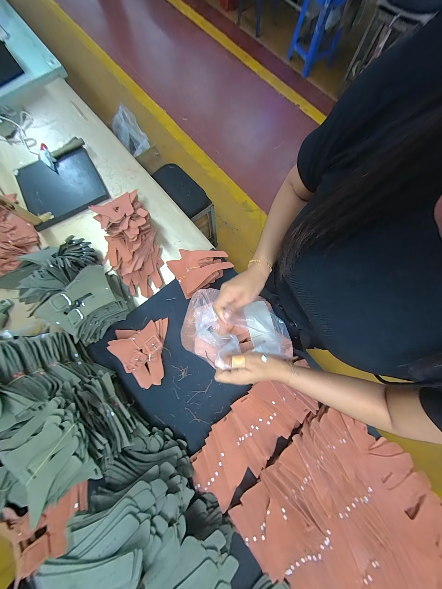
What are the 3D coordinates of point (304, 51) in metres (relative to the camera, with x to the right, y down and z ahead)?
(0.738, -2.139, 1.684)

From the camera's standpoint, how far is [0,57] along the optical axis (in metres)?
0.818

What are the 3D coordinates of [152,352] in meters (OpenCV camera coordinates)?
(-0.208, 0.174, 0.578)

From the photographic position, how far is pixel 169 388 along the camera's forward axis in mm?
594

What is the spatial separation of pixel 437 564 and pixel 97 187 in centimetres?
153.5

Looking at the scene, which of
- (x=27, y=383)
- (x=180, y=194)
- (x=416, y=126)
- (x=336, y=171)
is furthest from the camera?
(x=180, y=194)

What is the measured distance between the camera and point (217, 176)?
5.358ft

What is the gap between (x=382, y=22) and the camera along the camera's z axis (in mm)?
1401

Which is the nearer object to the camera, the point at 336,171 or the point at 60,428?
the point at 336,171

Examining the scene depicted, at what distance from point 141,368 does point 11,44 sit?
5.338 feet

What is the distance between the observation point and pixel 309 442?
49.6 centimetres

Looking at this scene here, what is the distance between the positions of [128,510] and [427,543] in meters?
0.723

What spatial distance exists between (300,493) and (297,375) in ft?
1.230

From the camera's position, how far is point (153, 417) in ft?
1.884

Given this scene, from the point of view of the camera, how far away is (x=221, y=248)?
1.451 metres

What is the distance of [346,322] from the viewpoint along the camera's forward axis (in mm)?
243

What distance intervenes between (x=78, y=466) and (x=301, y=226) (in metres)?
0.560

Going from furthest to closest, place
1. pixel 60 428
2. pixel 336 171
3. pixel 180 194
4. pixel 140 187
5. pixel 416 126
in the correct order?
1. pixel 180 194
2. pixel 140 187
3. pixel 60 428
4. pixel 336 171
5. pixel 416 126

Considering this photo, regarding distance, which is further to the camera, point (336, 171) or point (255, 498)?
point (255, 498)

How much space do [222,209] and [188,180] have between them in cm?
51.1

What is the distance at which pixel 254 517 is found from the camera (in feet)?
1.598

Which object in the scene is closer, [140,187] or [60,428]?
[60,428]

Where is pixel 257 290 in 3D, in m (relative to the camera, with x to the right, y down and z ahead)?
(0.069, -0.008, 0.366)
